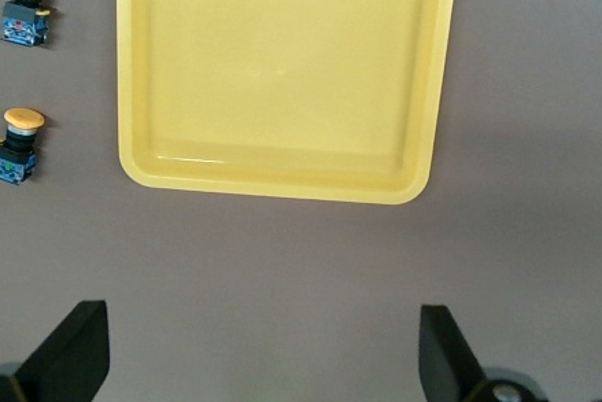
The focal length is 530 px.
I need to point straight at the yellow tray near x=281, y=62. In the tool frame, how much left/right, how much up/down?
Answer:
0.4 in left; 3.0 in up
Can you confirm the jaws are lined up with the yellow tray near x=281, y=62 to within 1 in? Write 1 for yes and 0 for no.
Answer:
0
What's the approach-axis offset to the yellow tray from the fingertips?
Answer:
about 16.3 in
